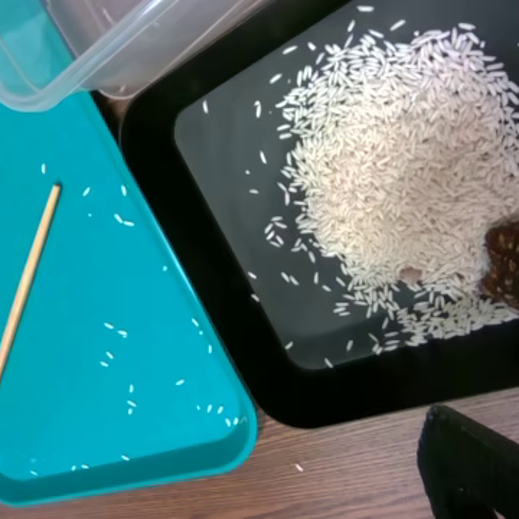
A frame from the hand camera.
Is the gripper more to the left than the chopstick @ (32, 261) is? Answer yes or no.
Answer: No.
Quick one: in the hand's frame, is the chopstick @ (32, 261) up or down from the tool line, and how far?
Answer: Down by 2.6 inches.
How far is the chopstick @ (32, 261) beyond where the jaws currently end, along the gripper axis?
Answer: 8.6 inches.
